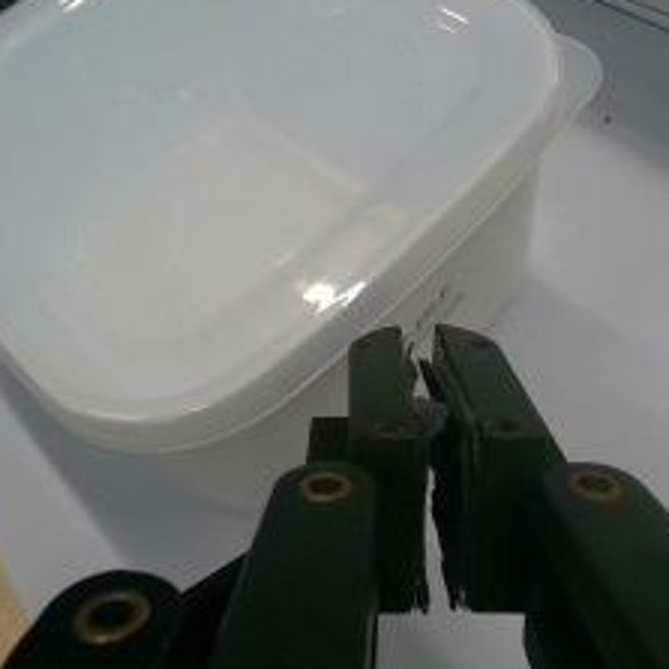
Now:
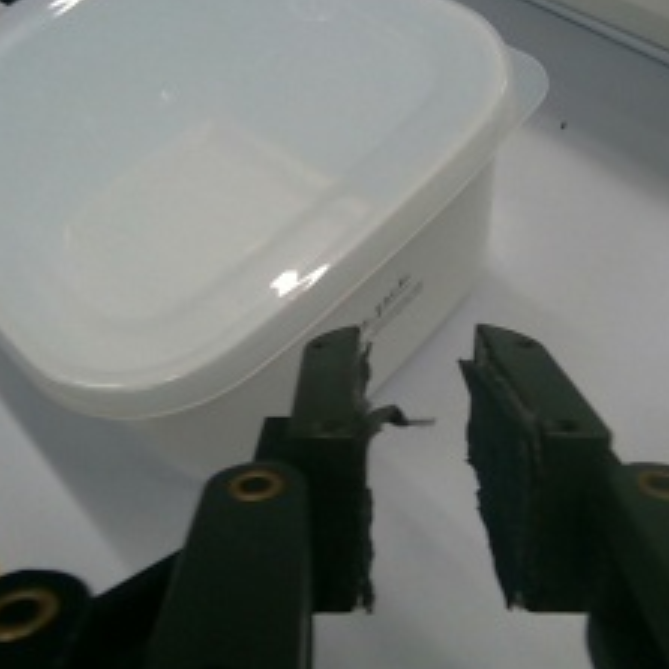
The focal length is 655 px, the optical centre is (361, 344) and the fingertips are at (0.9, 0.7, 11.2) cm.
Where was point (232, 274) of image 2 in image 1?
[261, 290]
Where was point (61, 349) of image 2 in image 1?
[77, 376]
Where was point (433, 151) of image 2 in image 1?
[482, 152]
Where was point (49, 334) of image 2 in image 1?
[65, 362]
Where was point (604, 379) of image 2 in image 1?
[654, 392]
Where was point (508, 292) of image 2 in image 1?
[550, 299]
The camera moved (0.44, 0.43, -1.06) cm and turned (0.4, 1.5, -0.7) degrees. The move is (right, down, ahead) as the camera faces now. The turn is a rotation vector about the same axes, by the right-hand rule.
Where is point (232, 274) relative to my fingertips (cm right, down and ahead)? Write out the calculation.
In image 1: (261, 290)
Lens distortion: small
Corrected for the turn = (261, 290) rotated by (-0.4, -1.5, 0.7) degrees = (244, 293)
Disparity in y = 293 − 274 = 19 px
Pixels from centre = 293 − 344 = -51 px
Depth = (focal length × move down − pixels from centre × move ahead) / disparity = (655 × 0.43 − (-51) × (-1.06)) / 19 = (281.65 − 54.06) / 19 = 227.59 / 19 = 12.0 cm
Right of the camera = (x − centre x) × depth / focal length = (232 − 361) × 12.0 / 655 = -2.4 cm
Down from the camera = (y − centre y) × depth / focal length = (274 − 344) × 12.0 / 655 = -1.3 cm
From the fingertips = (right, down, depth) − fingertips = (-2.4, -1.3, 12.0) − (0.9, 0.7, 11.2) = (-3.3, -2.0, 0.8) cm
Is that point where the fingertips would close? maybe
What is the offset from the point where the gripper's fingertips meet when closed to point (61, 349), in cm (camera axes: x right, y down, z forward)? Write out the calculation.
In image 1: (77, 376)
Lens distortion: small
Corrected for the turn = (77, 376) rotated by (-0.4, -1.5, 0.7) degrees = (56, 377)
Disparity in y = 377 − 349 = 28 px
Pixels from centre = 377 − 344 = 33 px
Depth = (focal length × move down − pixels from centre × move ahead) / disparity = (655 × 0.43 − 33 × (-1.06)) / 28 = (281.65 − (-34.98)) / 28 = 316.63 / 28 = 11.3 cm
Right of the camera = (x − centre x) × depth / focal length = (61 − 361) × 11.3 / 655 = -5.2 cm
Down from the camera = (y − centre y) × depth / focal length = (349 − 344) × 11.3 / 655 = 0.1 cm
From the fingertips = (right, down, depth) − fingertips = (-5.2, 0.1, 11.3) − (0.9, 0.7, 11.2) = (-6.1, -0.6, 0.1) cm
Is that point where the fingertips would close? no
